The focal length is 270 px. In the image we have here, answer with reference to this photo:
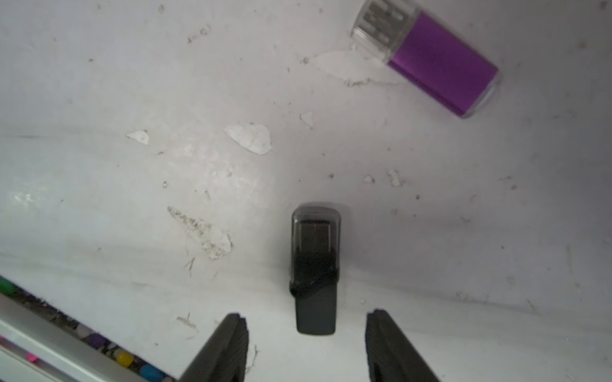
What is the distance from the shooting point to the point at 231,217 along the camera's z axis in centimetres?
11.4

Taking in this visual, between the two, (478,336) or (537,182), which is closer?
(537,182)

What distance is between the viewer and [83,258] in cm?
12.6

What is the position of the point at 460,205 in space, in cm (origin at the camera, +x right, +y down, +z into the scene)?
(6.0, 0.5, 10.5)

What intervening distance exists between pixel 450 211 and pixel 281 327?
0.089 meters

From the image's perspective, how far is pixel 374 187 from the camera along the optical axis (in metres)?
0.105

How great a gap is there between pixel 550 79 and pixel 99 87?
16.2 centimetres

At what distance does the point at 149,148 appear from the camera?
0.348 ft

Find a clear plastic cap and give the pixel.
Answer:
(385,17)

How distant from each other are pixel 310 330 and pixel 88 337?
0.129 m

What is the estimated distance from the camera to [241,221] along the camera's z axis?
0.114 m

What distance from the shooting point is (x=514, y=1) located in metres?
0.083

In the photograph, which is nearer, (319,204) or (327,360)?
(319,204)

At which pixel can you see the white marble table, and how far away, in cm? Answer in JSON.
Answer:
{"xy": [90, 188], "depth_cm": 11.4}

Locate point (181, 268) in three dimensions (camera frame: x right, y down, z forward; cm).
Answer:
(-5.7, 3.2, 12.3)

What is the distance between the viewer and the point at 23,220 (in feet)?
0.399

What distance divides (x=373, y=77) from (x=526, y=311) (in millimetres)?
112

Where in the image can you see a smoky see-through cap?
(314, 271)

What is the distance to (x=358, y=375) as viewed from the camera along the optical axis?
0.136 m
